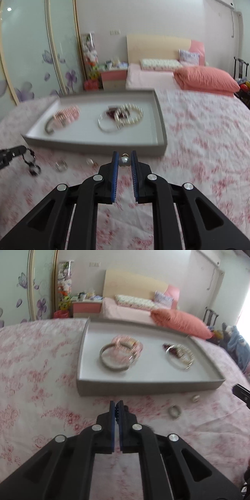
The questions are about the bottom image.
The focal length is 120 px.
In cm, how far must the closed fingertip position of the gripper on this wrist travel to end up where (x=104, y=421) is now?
4.8

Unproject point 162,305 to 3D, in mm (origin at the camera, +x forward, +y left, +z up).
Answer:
(1809, -707, 1263)

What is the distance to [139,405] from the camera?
0.545ft

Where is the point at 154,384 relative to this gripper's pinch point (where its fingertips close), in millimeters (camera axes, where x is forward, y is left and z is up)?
(28, -50, 22)

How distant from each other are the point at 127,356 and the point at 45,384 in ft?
0.497

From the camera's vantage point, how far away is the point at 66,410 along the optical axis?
5.30 inches

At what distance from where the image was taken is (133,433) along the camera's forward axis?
0.071 m

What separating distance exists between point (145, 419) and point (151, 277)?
7.854ft

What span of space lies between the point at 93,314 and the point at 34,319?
3.047 ft

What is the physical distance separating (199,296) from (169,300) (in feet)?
3.401

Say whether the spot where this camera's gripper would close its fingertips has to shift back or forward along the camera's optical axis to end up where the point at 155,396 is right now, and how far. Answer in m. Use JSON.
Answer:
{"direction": "forward", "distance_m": 0.053}

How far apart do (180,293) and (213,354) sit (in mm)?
2359

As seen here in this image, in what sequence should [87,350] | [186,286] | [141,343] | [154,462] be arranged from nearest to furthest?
[154,462] → [87,350] → [141,343] → [186,286]

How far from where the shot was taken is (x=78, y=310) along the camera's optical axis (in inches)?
60.80

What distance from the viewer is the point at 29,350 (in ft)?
0.628

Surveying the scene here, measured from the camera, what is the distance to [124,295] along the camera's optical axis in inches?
65.97

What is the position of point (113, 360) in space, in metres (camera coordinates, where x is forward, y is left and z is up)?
(0.216, 0.022, 0.027)

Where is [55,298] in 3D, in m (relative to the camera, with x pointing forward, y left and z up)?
(1.486, 1.193, 1.365)

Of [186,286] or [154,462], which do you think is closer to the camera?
[154,462]

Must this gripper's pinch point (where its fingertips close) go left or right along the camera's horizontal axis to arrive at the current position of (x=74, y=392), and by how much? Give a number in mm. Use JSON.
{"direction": "left", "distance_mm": 61}

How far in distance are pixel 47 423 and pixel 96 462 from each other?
76 millimetres

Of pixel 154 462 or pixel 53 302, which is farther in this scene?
pixel 53 302

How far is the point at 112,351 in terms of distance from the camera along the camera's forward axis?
0.722 ft

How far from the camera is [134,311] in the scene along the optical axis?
1429 millimetres

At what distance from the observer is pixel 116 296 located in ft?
5.281

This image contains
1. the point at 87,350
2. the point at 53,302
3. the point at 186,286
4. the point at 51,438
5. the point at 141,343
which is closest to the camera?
the point at 51,438

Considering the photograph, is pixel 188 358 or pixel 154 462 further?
pixel 188 358
